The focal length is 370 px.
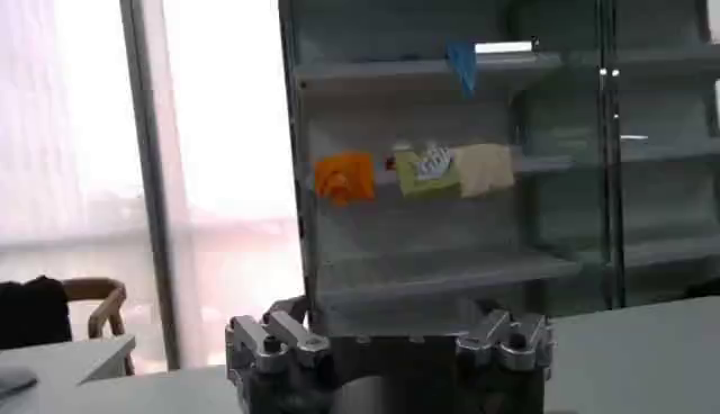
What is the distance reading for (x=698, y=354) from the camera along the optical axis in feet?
1.74

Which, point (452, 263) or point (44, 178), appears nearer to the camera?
point (452, 263)

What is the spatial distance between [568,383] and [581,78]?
1.05 metres

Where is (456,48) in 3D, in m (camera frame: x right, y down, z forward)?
(0.312, -0.504, 1.172)

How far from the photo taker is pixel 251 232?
1.69 metres

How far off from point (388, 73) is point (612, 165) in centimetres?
73.9

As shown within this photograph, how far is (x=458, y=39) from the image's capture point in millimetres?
1578

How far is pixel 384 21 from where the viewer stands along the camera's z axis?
1.54 metres

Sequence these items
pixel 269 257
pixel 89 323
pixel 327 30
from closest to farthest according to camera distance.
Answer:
pixel 89 323
pixel 327 30
pixel 269 257

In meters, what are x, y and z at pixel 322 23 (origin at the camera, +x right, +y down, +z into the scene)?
(-0.145, -0.752, 1.505)

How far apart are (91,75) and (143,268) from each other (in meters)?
0.88

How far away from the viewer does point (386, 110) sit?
1.54 m

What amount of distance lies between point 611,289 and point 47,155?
2.26 m

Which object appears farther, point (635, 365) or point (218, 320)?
point (218, 320)

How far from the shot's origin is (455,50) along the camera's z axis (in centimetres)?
117.3

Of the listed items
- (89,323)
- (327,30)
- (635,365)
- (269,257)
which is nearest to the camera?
(635,365)

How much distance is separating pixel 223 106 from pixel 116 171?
0.56 metres

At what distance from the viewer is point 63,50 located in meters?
1.59

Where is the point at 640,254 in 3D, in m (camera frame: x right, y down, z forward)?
(0.991, 0.165, 1.289)

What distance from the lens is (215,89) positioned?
164.1 cm

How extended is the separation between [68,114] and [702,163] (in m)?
2.90

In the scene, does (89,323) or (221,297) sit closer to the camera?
(89,323)

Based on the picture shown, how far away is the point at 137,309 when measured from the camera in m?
1.70
